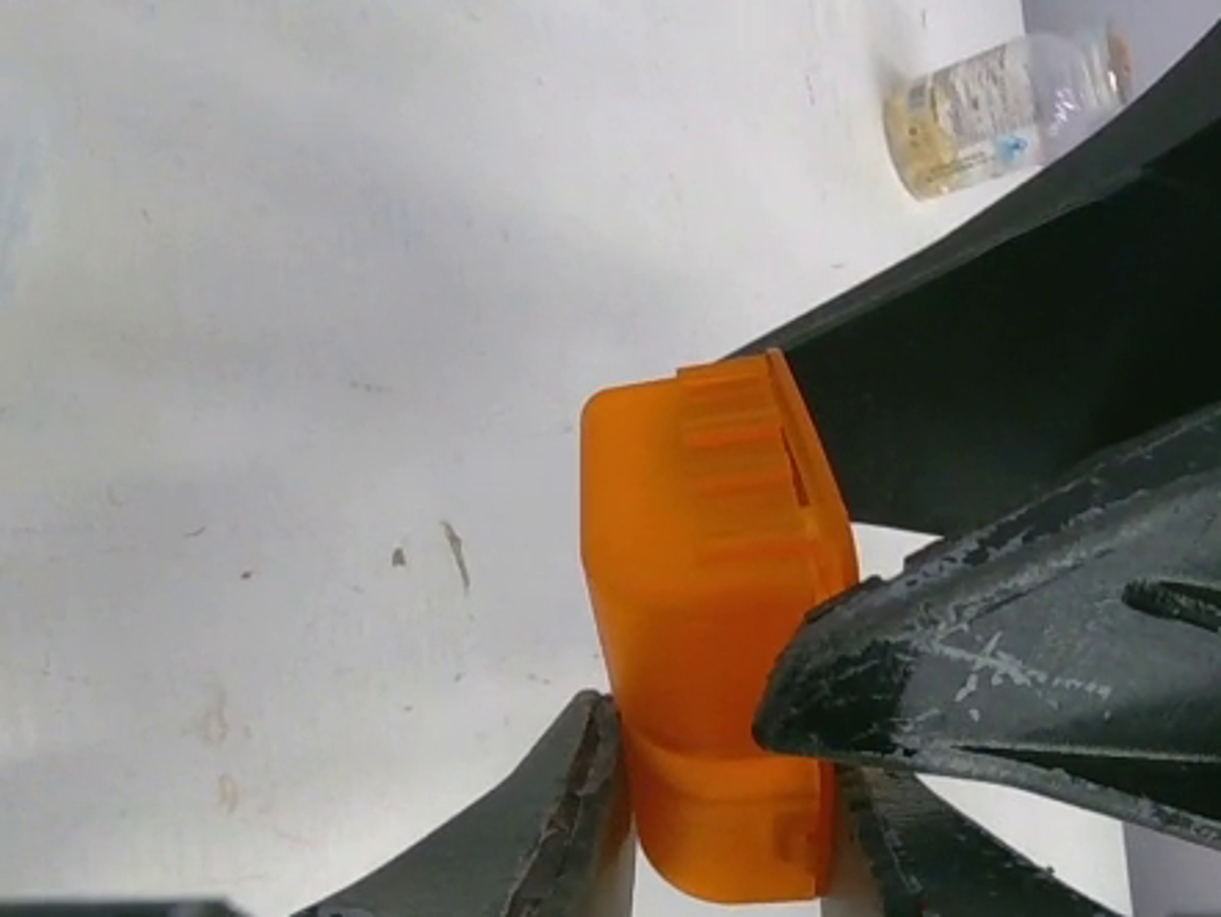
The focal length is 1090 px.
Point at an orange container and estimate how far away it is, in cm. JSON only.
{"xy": [714, 512], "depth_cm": 10.5}
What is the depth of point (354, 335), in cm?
22.7
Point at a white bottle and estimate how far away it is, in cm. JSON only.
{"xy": [1001, 111], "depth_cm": 44.3}
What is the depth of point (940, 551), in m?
0.096
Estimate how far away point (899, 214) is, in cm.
46.5
